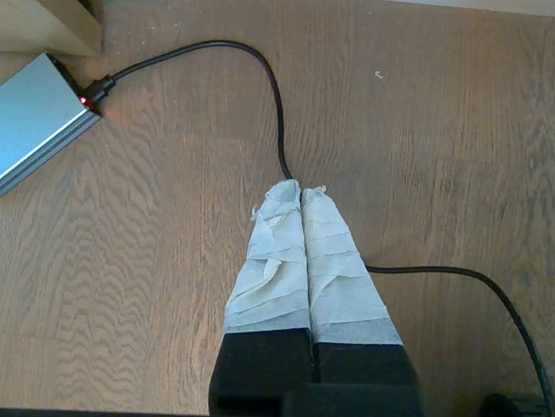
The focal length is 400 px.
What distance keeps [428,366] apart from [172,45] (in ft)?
2.05

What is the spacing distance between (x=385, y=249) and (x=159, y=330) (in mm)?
368

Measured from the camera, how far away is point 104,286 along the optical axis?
1.979ft

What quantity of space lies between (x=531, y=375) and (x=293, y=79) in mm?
581

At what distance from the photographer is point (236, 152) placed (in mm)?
611

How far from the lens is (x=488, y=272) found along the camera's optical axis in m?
0.63

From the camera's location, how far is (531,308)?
629 mm

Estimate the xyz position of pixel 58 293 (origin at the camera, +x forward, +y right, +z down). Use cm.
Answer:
(60.1, -33.8, 13.2)

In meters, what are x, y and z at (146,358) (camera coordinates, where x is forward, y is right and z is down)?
(0.606, -0.202, 0.231)

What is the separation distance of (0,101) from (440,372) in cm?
75.7

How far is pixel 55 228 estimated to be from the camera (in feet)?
1.97

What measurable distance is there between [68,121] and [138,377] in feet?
1.29

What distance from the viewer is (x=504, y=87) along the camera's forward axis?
627 mm

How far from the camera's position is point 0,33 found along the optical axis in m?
0.51

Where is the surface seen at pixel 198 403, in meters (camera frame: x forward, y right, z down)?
(0.612, -0.123, 0.301)

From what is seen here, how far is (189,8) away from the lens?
60.7 cm

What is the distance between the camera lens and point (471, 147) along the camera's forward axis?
2.052ft

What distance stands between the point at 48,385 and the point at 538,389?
75.6 cm
